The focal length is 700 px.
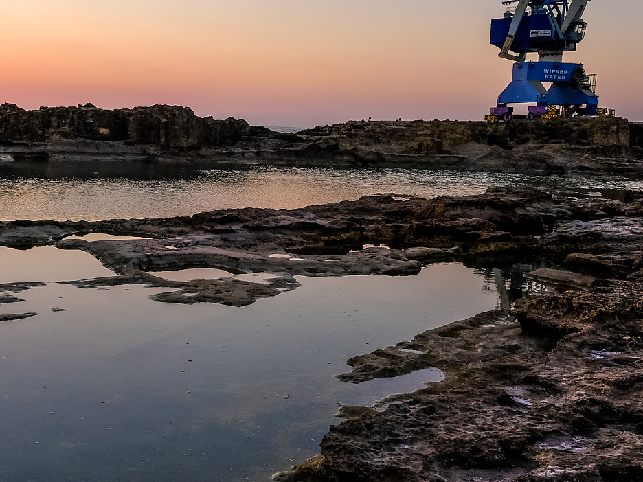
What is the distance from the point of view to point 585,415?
602 cm

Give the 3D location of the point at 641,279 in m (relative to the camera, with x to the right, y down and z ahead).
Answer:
(4.50, 0.51, 11.29)

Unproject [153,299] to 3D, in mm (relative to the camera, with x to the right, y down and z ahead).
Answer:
(-2491, 868, 10072)

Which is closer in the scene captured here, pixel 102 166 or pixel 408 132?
pixel 102 166

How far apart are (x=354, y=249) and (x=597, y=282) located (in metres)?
5.12

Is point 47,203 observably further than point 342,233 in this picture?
Yes

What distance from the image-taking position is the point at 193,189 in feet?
97.8

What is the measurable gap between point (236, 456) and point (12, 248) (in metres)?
9.57

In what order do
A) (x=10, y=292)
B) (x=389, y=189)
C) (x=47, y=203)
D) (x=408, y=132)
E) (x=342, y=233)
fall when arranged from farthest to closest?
1. (x=408, y=132)
2. (x=389, y=189)
3. (x=47, y=203)
4. (x=342, y=233)
5. (x=10, y=292)

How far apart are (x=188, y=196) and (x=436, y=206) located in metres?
11.3

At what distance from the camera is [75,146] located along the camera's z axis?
50.2 metres

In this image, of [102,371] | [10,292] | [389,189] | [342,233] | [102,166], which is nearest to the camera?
[102,371]

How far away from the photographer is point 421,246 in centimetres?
1617

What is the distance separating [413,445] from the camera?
5.23m

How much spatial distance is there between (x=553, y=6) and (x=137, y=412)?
6054cm

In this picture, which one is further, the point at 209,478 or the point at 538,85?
the point at 538,85

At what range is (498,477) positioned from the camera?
500 cm

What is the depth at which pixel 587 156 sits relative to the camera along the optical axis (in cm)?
5089

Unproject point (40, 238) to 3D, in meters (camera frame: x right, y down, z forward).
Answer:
(-5.99, -0.03, 14.06)

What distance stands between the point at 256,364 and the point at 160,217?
10.0 meters

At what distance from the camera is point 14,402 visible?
615 centimetres

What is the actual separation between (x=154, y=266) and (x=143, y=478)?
732 centimetres

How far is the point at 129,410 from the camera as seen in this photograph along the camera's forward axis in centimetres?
621
